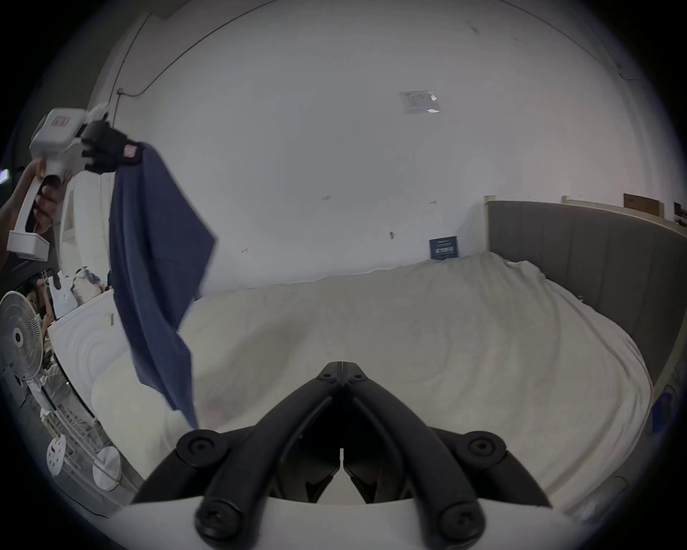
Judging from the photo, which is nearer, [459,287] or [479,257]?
[459,287]

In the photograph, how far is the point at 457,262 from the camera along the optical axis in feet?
3.132

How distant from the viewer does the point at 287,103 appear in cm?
94.8

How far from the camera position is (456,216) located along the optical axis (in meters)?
1.057

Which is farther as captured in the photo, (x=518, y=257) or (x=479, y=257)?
(x=479, y=257)

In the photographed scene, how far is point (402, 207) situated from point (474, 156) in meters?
0.585

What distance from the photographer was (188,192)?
47.67 inches

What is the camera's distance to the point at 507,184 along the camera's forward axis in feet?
3.063

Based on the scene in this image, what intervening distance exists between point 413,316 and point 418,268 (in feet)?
1.586

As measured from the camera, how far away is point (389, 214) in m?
1.111

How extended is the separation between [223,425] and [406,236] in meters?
1.175

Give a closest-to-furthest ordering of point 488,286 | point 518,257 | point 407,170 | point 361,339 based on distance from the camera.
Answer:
1. point 361,339
2. point 488,286
3. point 518,257
4. point 407,170

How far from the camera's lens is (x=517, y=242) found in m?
0.680

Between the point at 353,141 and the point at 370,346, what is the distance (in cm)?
107.1

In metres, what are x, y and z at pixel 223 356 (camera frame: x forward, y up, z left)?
(0.559, -0.267, 0.397)

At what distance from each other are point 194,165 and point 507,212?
2042 mm

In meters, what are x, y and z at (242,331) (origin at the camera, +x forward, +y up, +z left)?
(0.714, -0.218, 0.396)

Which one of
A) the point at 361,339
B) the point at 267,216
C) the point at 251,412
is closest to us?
the point at 251,412

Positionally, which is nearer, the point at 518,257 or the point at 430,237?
the point at 518,257

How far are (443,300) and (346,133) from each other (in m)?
1.026

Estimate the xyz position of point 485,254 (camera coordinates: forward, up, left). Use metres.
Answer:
(0.909, 0.109, -0.754)

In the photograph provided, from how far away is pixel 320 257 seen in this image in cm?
123.9

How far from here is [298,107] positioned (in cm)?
95.4
